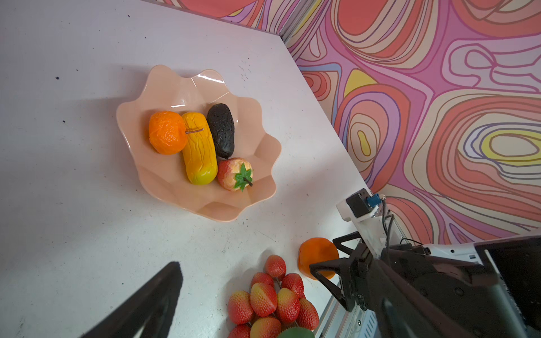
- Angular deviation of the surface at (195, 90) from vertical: 44°
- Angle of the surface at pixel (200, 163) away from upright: 64°
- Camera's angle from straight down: 44°
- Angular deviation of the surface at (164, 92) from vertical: 43°
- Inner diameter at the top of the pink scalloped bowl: 24 cm
